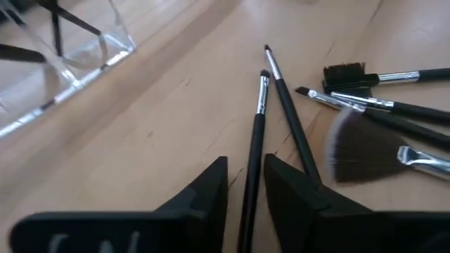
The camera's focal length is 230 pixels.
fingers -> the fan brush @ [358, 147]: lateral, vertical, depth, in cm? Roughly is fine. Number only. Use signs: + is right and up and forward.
[5, 1, 0]

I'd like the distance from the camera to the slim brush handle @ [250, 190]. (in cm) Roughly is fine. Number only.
10

